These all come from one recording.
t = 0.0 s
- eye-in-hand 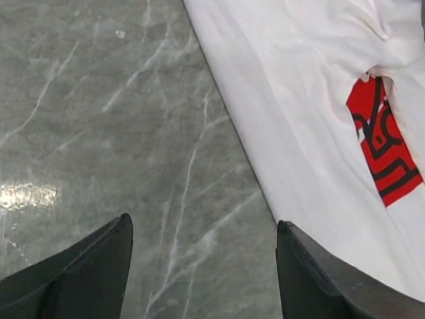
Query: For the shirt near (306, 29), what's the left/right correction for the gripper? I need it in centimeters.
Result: Should be 8.4 cm right.
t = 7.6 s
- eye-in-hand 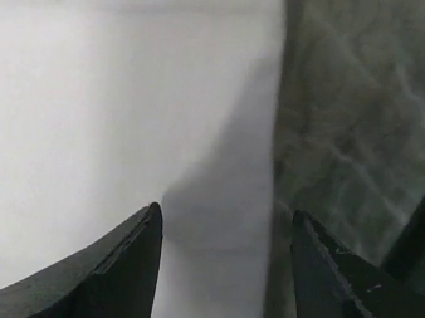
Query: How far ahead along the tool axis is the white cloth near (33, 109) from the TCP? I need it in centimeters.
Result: About 3.3 cm.
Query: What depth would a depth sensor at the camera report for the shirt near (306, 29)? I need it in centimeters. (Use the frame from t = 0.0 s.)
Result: I'd say 38.9 cm.
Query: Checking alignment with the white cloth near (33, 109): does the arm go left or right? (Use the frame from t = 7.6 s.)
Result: I'm going with left.
